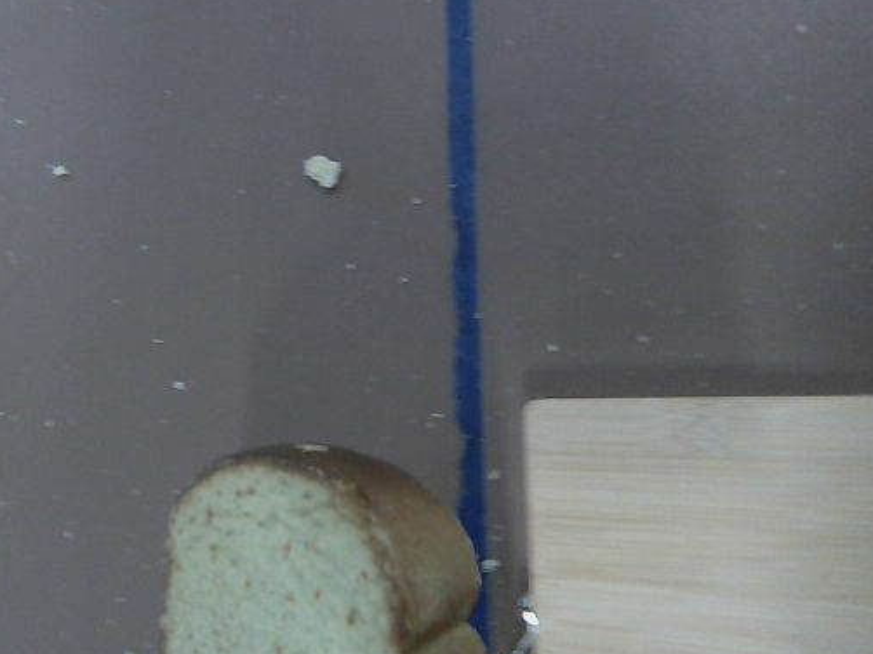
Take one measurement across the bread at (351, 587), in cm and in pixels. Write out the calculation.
Physical size ≈ 7.4 cm
Endpoints: (167, 587), (479, 587)
Size in pixels = 479 - 167 = 312 px
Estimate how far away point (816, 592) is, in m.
0.220
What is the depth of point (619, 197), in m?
0.267
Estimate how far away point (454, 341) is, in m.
0.285
